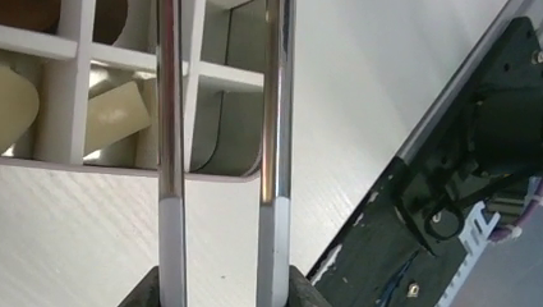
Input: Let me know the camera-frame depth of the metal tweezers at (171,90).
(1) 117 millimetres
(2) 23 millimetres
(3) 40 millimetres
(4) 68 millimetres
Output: (1)
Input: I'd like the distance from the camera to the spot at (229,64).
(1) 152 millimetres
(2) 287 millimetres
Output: (2)
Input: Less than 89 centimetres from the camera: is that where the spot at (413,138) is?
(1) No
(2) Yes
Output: (2)
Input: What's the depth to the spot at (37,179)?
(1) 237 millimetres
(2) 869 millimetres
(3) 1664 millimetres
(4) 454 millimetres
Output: (1)
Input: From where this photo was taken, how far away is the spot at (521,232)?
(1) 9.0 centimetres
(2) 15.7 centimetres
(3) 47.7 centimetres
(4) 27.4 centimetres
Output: (3)
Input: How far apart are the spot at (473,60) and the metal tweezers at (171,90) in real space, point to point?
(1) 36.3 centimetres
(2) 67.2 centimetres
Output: (1)
